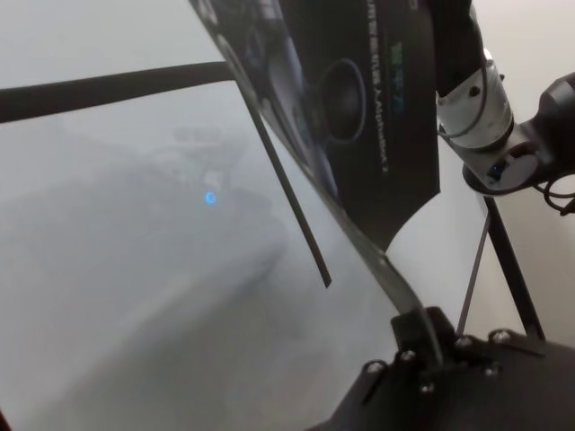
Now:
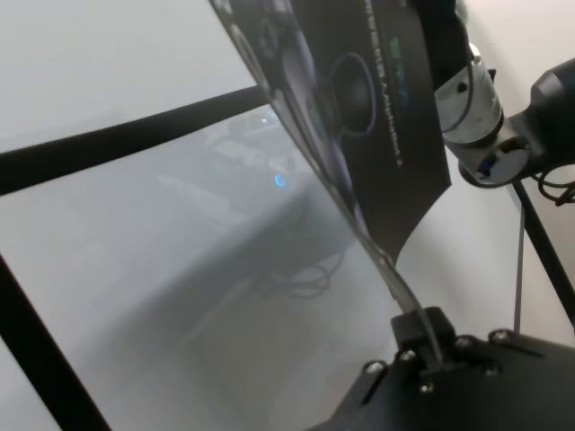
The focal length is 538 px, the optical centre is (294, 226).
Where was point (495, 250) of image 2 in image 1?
[449, 246]
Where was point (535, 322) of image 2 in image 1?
[483, 319]
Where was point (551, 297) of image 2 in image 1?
[505, 297]
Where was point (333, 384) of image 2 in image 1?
[244, 354]
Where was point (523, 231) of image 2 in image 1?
[485, 234]
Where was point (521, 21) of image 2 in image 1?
[506, 23]
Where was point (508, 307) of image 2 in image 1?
[455, 302]
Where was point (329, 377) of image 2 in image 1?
[240, 347]
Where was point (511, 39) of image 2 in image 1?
[494, 41]
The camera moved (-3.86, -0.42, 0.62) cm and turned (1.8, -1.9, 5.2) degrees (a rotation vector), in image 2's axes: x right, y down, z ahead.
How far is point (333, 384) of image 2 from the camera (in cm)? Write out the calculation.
Match in image 1: (244, 354)
Lens distortion: small
Corrected for the turn = (244, 354) rotated by (-1.8, 1.9, -5.2) degrees = (274, 375)
Disparity in x = 274 − 333 = -59 px
Pixels from centre = 274 − 294 = -20 px
Depth = (focal length × move right − pixels from centre × move ahead) / disparity = (538 × (-3.86) − (-20) × 0.62) / (-59) = (-2076.68 − (-12.4)) / (-59) = -2064.28 / (-59) = 35.0 cm
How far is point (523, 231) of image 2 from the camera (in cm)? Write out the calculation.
Match in image 1: (485, 234)
Lens distortion: small
Corrected for the turn = (485, 234) rotated by (-1.8, 1.9, -5.2) degrees = (506, 233)
Disparity in x = 506 − 523 = -17 px
Pixels from centre = 506 − 294 = 212 px
Depth = (focal length × move right − pixels from centre × move ahead) / disparity = (538 × (-3.86) − 212 × 0.62) / (-17) = (-2076.68 − 131.44) / (-17) = -2208.12 / (-17) = 129.9 cm
